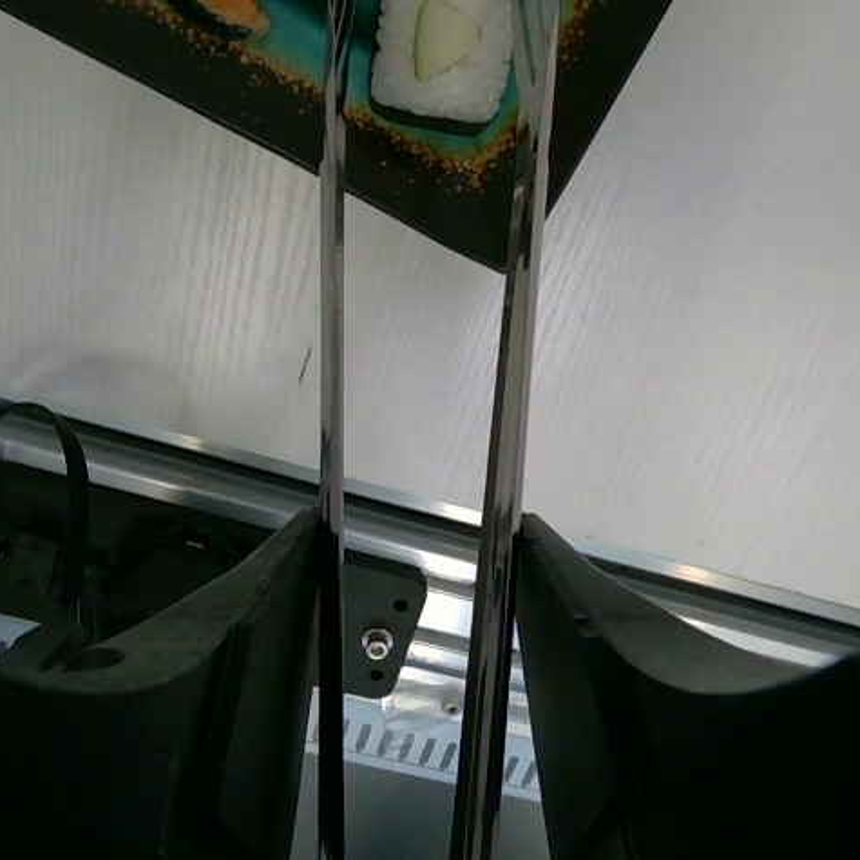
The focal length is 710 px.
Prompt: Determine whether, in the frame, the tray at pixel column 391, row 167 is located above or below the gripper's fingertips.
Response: In the frame, the tray at pixel column 391, row 167 is above the gripper's fingertips.

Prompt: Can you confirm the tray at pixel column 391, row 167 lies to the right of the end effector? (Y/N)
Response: N

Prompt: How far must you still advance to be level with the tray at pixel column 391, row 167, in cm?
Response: 13.7 cm or so.

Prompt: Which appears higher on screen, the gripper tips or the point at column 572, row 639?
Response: The gripper tips are higher in the picture.

